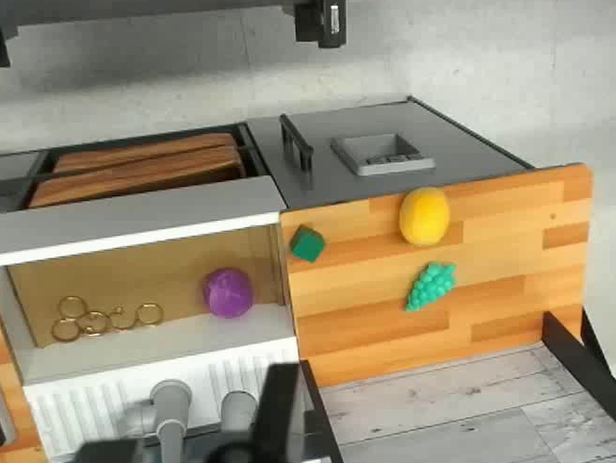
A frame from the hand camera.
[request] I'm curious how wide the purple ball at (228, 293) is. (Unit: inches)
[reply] 2.5 in.
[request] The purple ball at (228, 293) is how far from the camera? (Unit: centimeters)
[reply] 87.0 cm.
